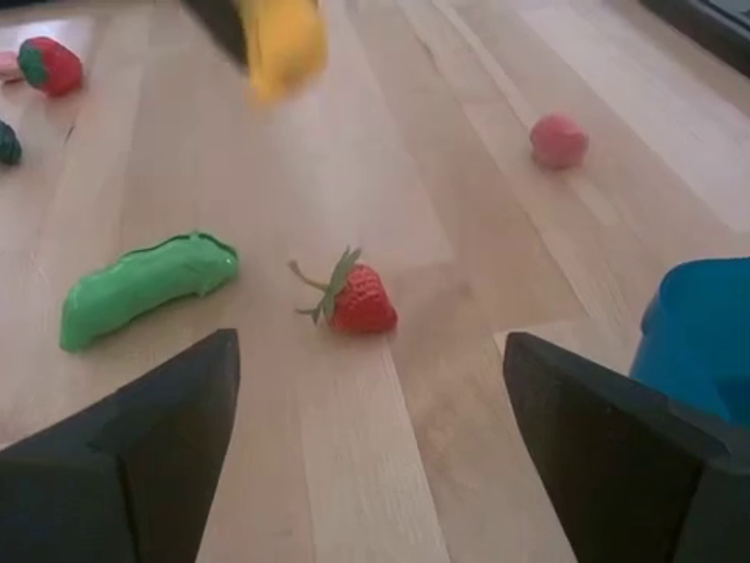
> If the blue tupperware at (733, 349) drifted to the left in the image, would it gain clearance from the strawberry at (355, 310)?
no
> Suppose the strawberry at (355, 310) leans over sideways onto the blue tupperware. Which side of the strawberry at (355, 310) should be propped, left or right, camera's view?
right
